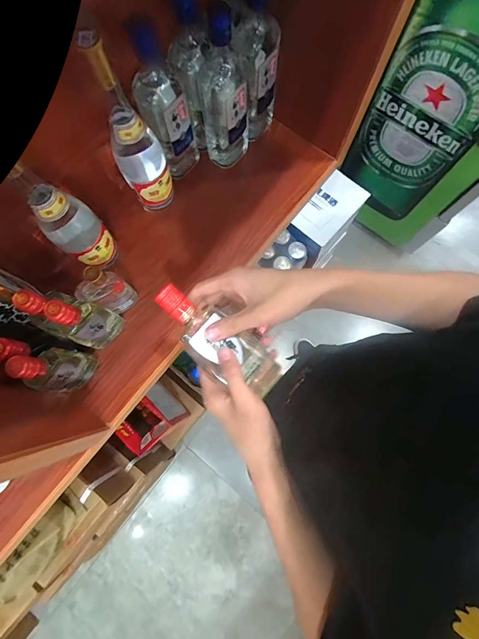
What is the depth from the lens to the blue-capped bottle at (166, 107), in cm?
50.0
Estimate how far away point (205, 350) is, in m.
0.338
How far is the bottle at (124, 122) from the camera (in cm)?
46.0
